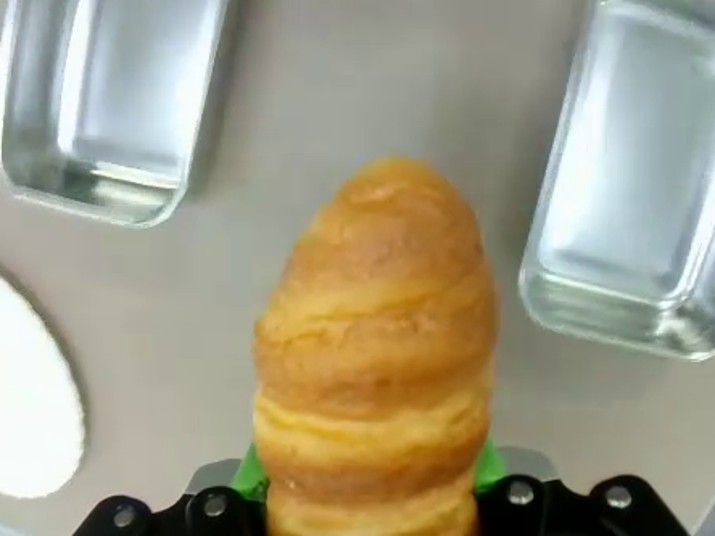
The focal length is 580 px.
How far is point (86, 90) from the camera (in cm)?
31.4
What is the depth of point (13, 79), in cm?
26.7
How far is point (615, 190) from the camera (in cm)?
29.3
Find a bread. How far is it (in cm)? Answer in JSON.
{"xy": [376, 330], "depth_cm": 9.1}
